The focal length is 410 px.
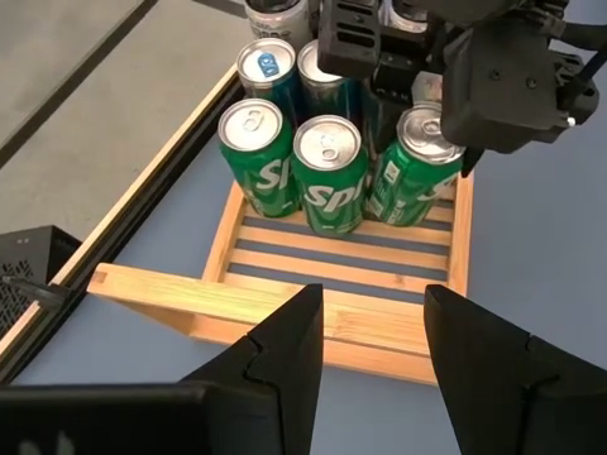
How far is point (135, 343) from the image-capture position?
41.2 centimetres

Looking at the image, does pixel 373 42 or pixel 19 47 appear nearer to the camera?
pixel 373 42

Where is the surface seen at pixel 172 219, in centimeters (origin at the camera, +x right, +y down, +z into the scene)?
(-14.5, -0.9, 47.0)

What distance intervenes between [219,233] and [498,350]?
39.1 cm

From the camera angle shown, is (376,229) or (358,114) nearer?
(358,114)

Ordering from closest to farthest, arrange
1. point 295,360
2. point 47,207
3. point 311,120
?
point 295,360 < point 311,120 < point 47,207

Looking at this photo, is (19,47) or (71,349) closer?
(71,349)

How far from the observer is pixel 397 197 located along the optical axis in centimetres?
34.8

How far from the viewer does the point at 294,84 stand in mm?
361

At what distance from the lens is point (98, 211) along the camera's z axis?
154.2 cm

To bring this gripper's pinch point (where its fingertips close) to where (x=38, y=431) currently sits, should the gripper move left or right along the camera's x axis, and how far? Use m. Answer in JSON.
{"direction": "left", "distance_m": 0.043}

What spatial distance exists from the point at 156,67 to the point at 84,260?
5.300ft

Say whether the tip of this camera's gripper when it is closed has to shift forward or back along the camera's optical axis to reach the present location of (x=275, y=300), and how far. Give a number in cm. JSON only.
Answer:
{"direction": "forward", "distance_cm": 13.4}

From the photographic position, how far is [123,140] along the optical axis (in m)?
1.68

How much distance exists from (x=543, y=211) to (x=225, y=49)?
67.09 inches

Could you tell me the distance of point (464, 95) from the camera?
200 mm

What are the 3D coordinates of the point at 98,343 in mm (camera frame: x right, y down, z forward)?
(-202, 114, 418)

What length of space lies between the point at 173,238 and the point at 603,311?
44.1 centimetres

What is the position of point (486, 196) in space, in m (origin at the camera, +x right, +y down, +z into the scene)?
(0.198, -0.034, 0.429)

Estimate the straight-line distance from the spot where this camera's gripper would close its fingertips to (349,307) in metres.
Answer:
0.13

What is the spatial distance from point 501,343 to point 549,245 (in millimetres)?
392

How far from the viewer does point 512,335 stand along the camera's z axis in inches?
2.84

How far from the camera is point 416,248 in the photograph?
413 mm

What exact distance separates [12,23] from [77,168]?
1028 mm

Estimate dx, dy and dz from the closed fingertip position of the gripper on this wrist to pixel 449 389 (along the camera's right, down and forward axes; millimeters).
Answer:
(13, 15, -22)

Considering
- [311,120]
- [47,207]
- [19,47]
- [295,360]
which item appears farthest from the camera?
[19,47]

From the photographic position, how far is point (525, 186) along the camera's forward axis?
1.402 feet
